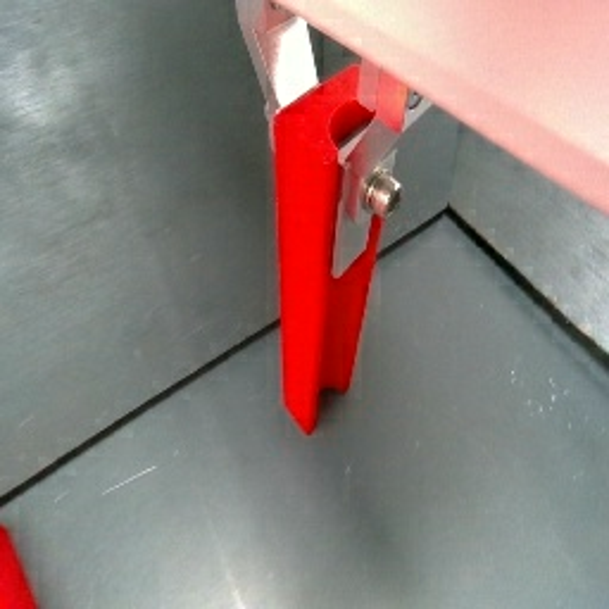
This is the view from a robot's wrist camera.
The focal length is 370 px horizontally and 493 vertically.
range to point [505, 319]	26 cm.
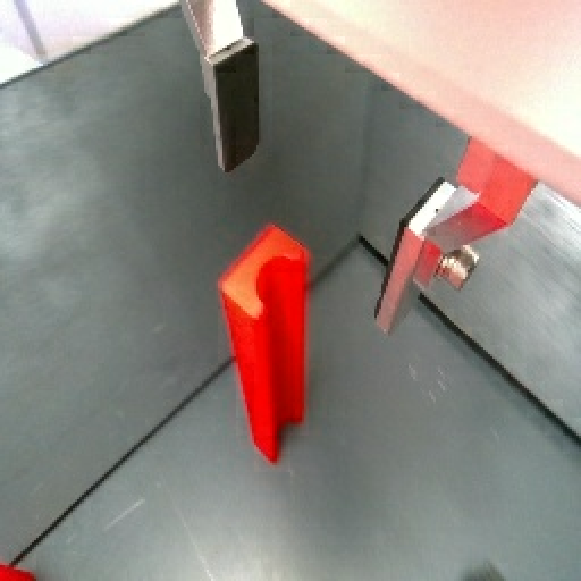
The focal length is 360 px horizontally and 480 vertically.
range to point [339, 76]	35 cm.
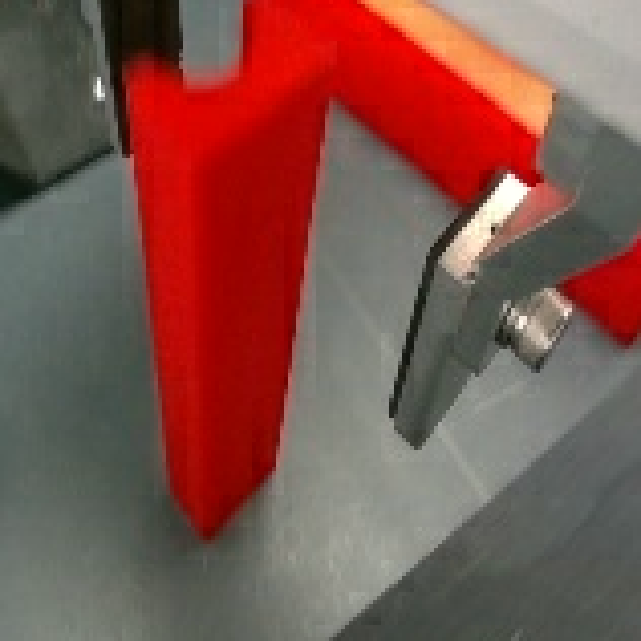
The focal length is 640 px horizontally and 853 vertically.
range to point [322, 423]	26 cm.
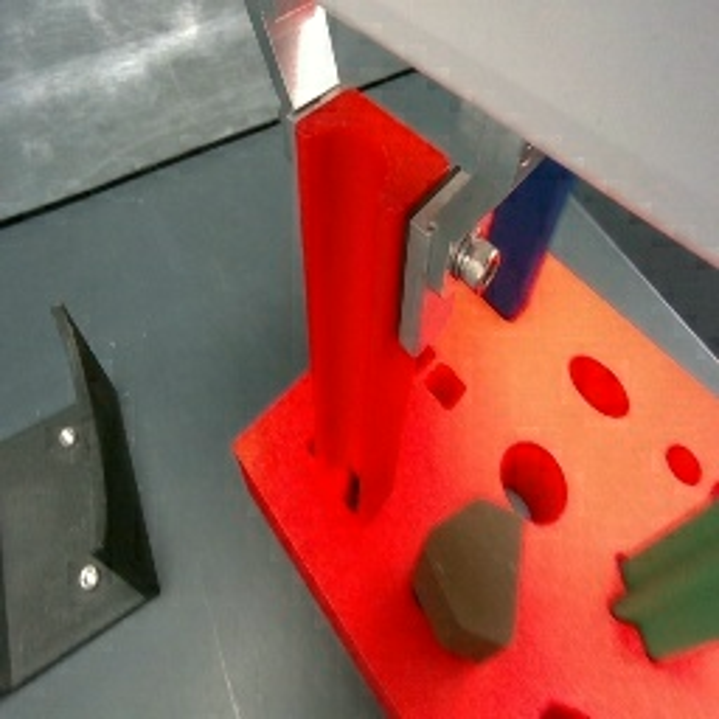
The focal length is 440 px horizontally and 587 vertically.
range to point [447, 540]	17 cm.
